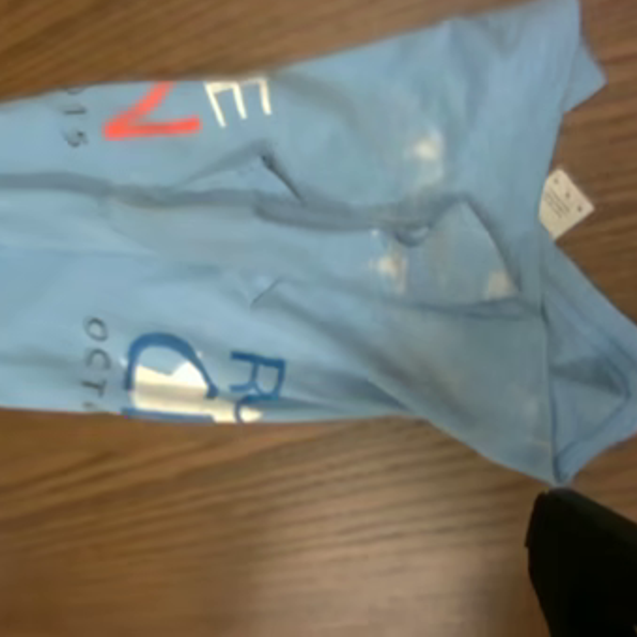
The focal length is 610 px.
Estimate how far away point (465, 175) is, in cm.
30.4
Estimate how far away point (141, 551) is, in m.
0.385
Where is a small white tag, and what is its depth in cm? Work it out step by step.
Position in the image: (564, 200)
Edge pixels: (543, 185), (576, 224)
Size in pixels = √((576 − 543)² + (224 − 185)²) = 51 px
Real size ≈ 2.5 cm
Depth = focal length × real size ÷ size in pixels = 610 × 2.5 ÷ 51 = 29.9 cm
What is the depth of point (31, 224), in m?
0.368
